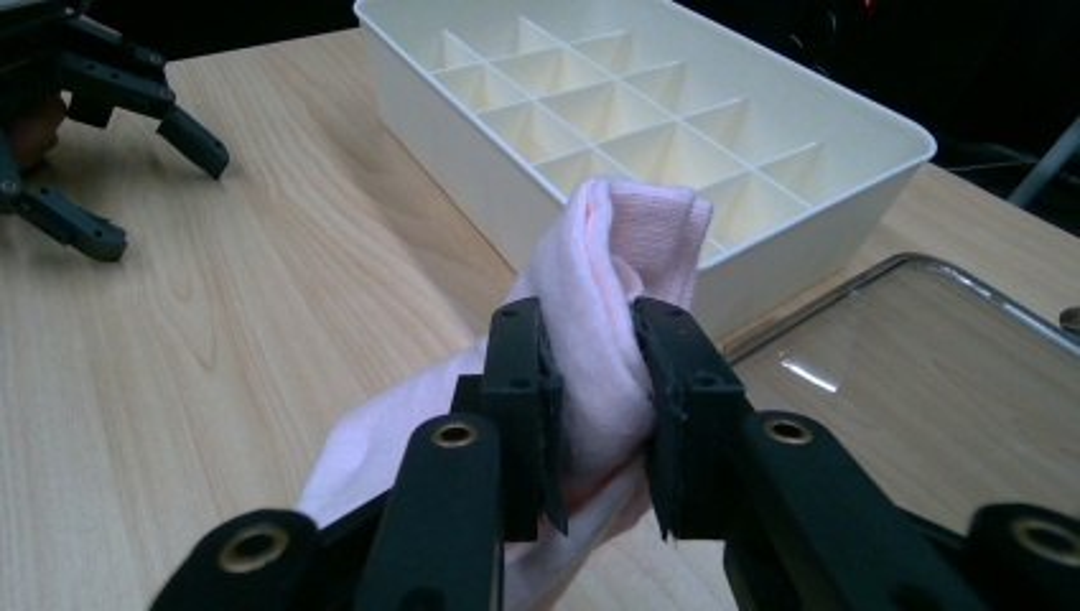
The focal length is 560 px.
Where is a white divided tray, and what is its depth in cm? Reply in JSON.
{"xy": [780, 159], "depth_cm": 29.5}
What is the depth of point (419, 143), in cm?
33.7
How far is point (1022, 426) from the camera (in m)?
0.250
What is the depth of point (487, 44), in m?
0.408
